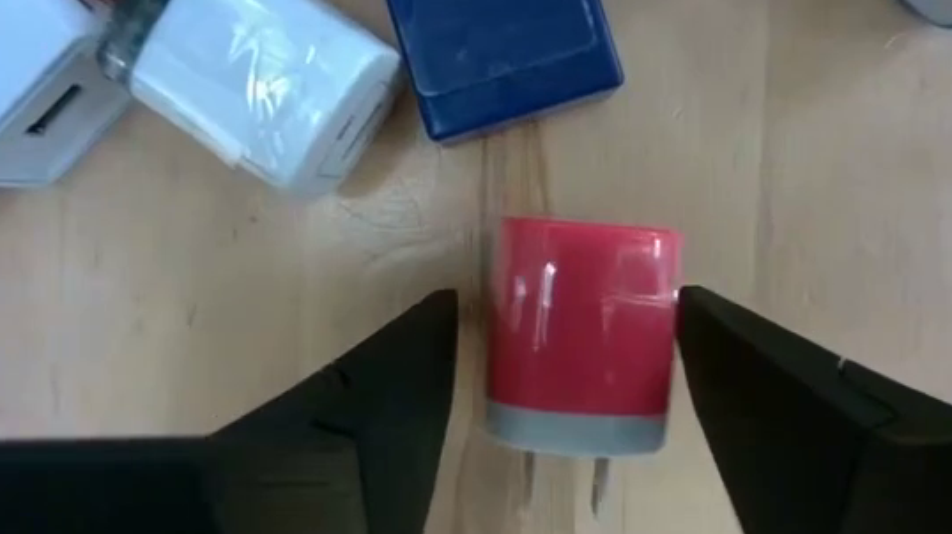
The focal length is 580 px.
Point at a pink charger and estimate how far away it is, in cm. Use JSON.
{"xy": [586, 276], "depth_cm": 8.8}
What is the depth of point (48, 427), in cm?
11.4
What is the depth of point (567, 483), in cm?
11.4
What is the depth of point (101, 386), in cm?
11.3
